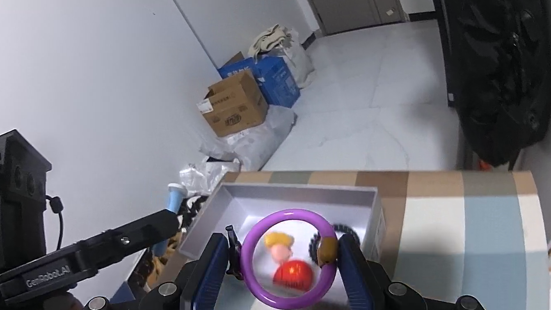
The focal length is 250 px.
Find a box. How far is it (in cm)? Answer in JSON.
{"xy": [234, 104], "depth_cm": 109.5}
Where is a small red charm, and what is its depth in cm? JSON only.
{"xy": [296, 273], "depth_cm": 23.0}
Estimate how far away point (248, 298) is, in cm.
23.9
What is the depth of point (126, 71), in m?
0.864
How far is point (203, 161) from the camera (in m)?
1.232
